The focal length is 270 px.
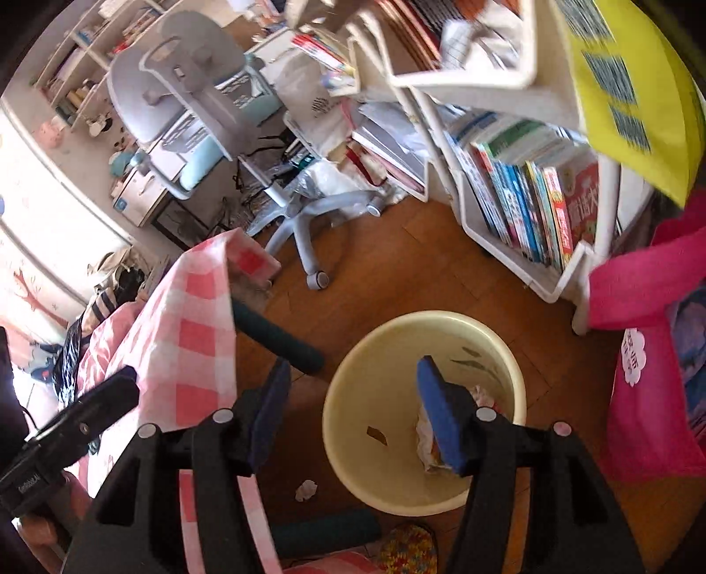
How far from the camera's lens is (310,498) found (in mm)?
464

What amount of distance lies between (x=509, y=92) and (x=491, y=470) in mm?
281

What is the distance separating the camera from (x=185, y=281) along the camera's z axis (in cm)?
36.7

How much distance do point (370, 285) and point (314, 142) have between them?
0.471m

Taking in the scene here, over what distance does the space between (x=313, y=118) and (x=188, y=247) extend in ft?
3.340

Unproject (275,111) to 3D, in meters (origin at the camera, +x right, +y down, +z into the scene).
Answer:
(-0.211, -0.508, 0.595)

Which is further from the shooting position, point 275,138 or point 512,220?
point 275,138

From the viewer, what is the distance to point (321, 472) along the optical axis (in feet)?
1.620

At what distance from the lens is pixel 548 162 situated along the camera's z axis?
11.44 inches

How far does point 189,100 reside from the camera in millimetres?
418

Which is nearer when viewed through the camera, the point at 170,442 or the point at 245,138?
the point at 170,442

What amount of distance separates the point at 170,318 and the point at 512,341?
55.8 cm

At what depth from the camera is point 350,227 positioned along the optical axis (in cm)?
93.2

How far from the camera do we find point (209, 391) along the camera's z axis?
0.264 m

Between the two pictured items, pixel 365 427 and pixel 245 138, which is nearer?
pixel 365 427

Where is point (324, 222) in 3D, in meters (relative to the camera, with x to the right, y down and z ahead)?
(-0.104, -0.279, 0.988)

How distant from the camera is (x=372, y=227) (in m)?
0.861

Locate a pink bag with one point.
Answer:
(649, 353)
